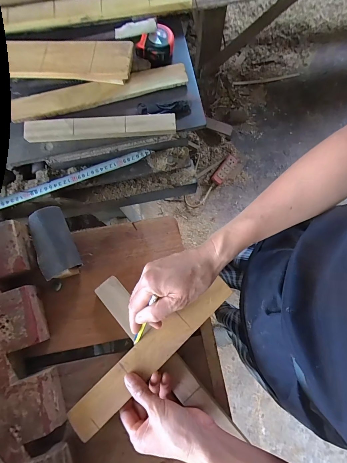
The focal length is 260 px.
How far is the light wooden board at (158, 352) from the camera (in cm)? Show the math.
Edges: (220, 282), (74, 430)
True size: about 28.5 cm
Size in pixels = sqrt((220 - 74)^2 + (430 - 282)^2) = 208 px
Depth = focal length * true size / size in pixels = 260 * 28.5 / 208 = 35.6 cm
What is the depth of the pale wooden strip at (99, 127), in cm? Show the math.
Edges: (23, 132), (175, 123)
True size: about 29.9 cm
Size in pixels = sqrt((175 - 23)^2 + (132 - 123)^2) = 152 px
Depth = focal length * true size / size in pixels = 260 * 29.9 / 152 = 51.1 cm
